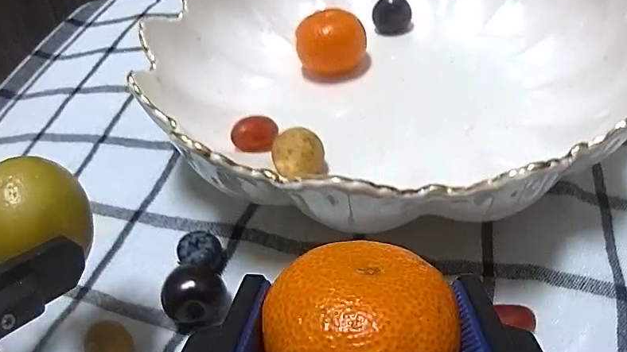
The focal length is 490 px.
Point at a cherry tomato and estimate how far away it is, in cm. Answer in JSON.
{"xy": [252, 132], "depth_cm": 24.5}
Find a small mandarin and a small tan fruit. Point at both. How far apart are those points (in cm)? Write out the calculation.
Small mandarin: pixel (330, 43), depth: about 28.3 cm
Small tan fruit: pixel (298, 152), depth: about 22.7 cm
Difference in the image plane: about 6.5 cm
Depth difference = 28.3 - 22.7 = 5.6 cm
Total distance = sqrt(difference in the image plane^2 + depth difference^2) = sqrt(6.5^2 + 5.6^2) = 8.6 cm
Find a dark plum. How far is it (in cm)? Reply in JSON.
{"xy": [192, 295], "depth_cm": 18.3}
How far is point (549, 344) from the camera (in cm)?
17.3
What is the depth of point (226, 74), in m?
0.297
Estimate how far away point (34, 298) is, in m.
0.111
